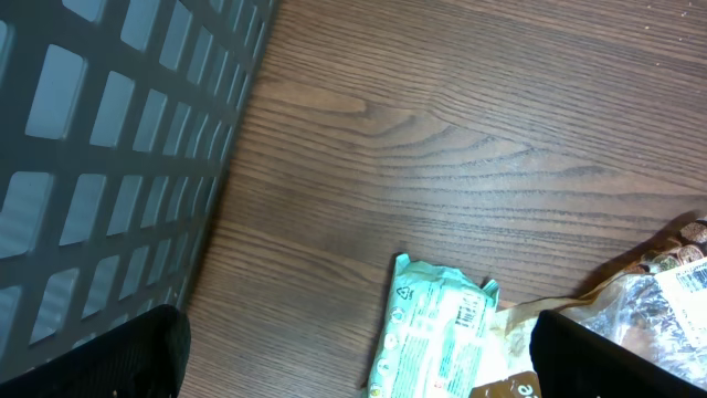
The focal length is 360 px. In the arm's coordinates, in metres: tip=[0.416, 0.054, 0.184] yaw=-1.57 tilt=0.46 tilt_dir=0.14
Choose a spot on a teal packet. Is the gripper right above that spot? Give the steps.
Teal packet: at (440, 311)
Where the gripper would land: (368, 243)
Error right in the image ≈ 0.053 m
Error up in the image ≈ -0.045 m
Image right, in the arm's axes = (cos(yaw), sin(yaw)) = (cos(-1.57), sin(-1.57)) = (0.001, -1.000)
Image up, in the arm's axes = (-sin(yaw), cos(yaw)) = (1.000, 0.001)
Move = error right · image right + error up · image up = 0.053 · (0.001, -1.000) + (-0.045) · (1.000, 0.001) = (-0.045, -0.053) m
New position = tip + move = (0.416, 0.054) + (-0.045, -0.053) = (0.371, 0.001) m
Length of the move = √((-0.045)² + (-0.053)²) = 0.070 m
Lined up (within 0.02 m)? 0.070 ≥ 0.02, so no
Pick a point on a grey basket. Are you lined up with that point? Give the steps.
Grey basket: at (128, 72)
Where the gripper would land: (368, 243)
Error right in the image ≈ -0.085 m
Error up in the image ≈ 0.079 m
Image right, in the arm's axes = (cos(yaw), sin(yaw)) = (cos(-1.57), sin(-1.57)) = (0.001, -1.000)
Image up, in the arm's axes = (-sin(yaw), cos(yaw)) = (1.000, 0.001)
Move = error right · image right + error up · image up = -0.085 · (0.001, -1.000) + 0.079 · (1.000, 0.001) = (0.079, 0.085) m
New position = tip + move = (0.416, 0.054) + (0.079, 0.085) = (0.495, 0.139) m
Length of the move = √(0.079² + 0.085²) = 0.116 m
Lined up (within 0.02 m)? 0.116 ≥ 0.02, so no
